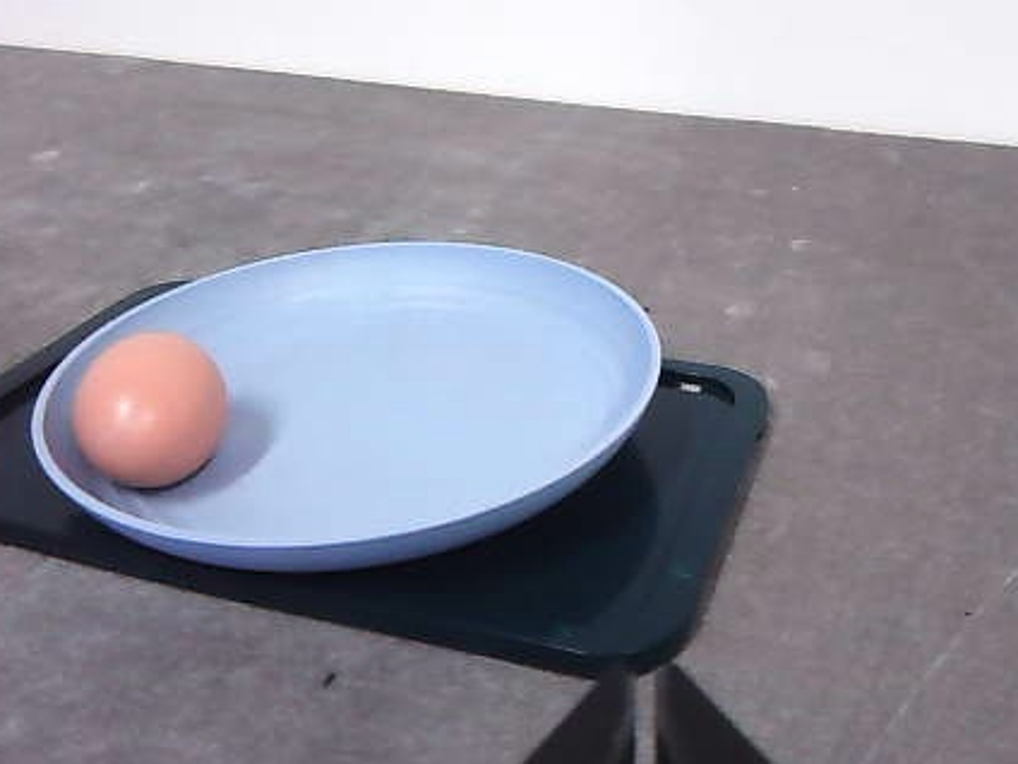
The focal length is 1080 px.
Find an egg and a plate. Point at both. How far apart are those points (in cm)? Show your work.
Egg: at (152, 402), depth: about 32.4 cm
Plate: at (430, 390), depth: about 39.4 cm
Offset in the image plane: about 6.9 cm
Depth offset = 39.4 - 32.4 = 7.0 cm
Straight-line distance = sqrt(offset in the image plane^2 + depth offset^2) = sqrt(6.9^2 + 7.0^2) = 9.8 cm
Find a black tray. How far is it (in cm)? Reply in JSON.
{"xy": [584, 589], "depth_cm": 31.3}
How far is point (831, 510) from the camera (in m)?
0.357
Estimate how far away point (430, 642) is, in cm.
29.9
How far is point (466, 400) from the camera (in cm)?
38.9
